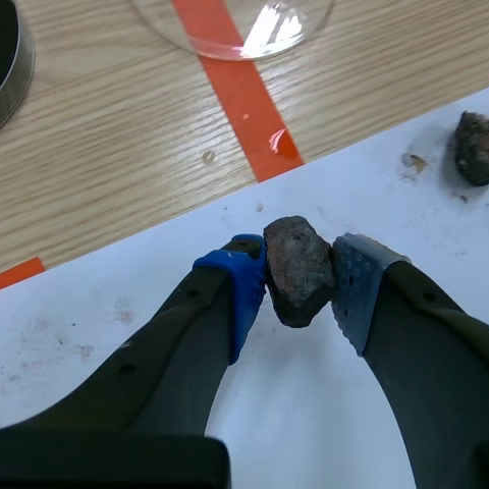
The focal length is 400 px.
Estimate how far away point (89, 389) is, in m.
0.071
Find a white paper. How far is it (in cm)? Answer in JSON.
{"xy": [139, 307], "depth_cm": 13.9}
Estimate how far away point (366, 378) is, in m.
0.144
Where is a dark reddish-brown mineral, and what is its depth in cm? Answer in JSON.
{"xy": [297, 268], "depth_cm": 12.9}
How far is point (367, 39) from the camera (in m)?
0.171
